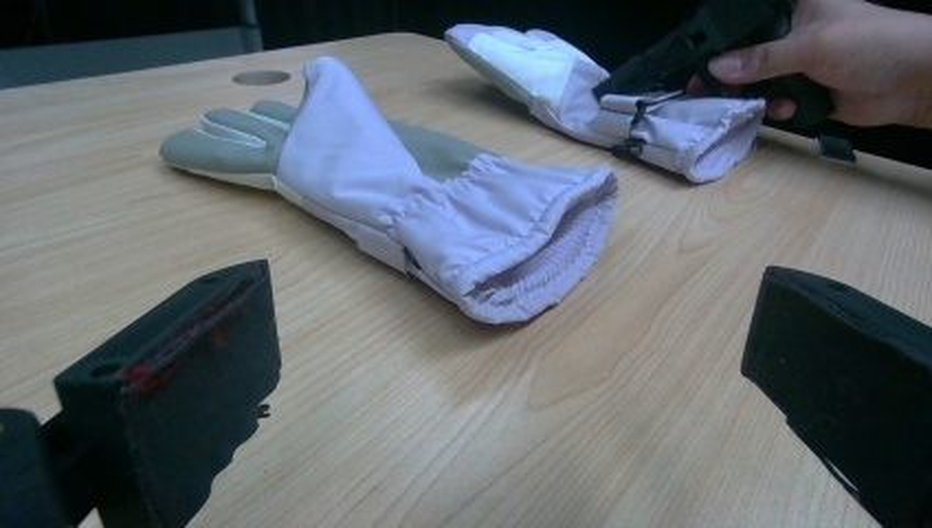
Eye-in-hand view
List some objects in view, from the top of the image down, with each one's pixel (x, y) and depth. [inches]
- white glove: [700, 139], 11.5 in
- white glove: [502, 238], 7.3 in

